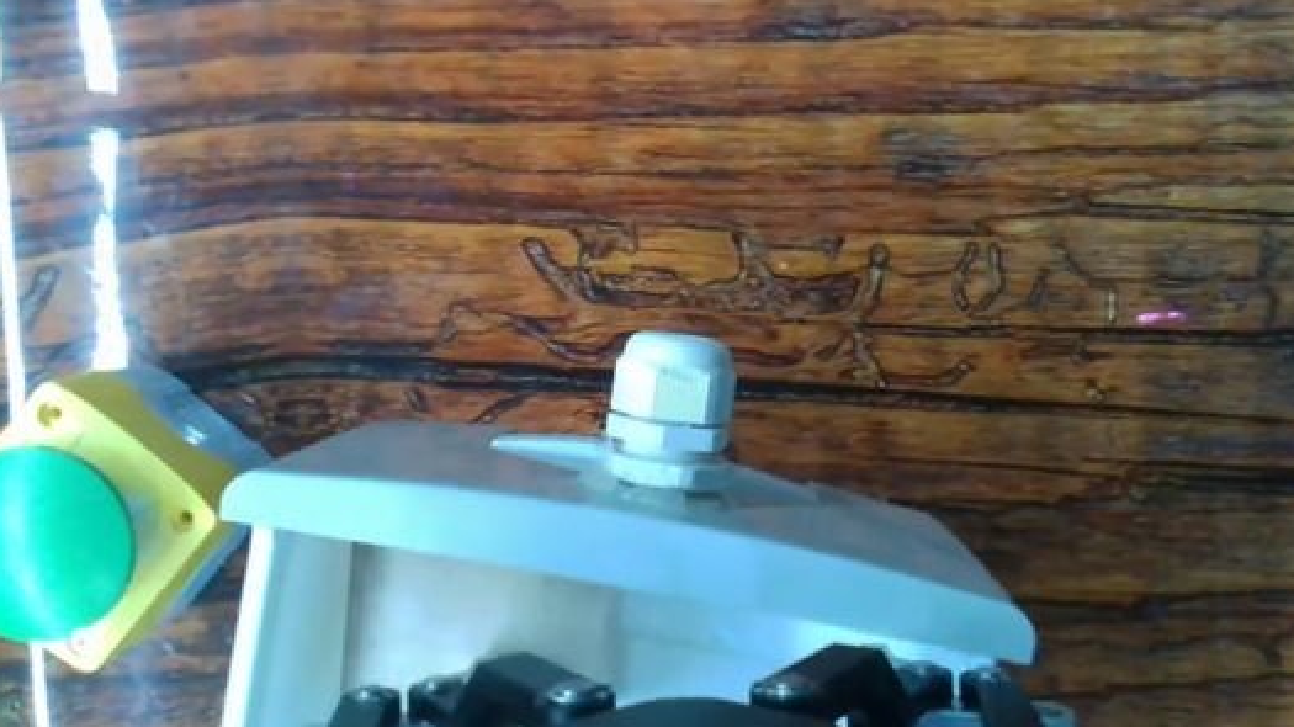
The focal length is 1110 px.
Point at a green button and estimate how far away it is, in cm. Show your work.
Position in the image: (35, 550)
Edges: (34, 449), (34, 639)
Apparent size = 639 − 449 = 190 px
Actual size ≈ 5.7 cm
Depth = focal length × actual size ÷ apparent size = 1110 × 5.7 ÷ 190 = 33.3 cm
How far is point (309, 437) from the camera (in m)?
0.42
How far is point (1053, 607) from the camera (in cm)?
41.6
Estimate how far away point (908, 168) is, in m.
0.41
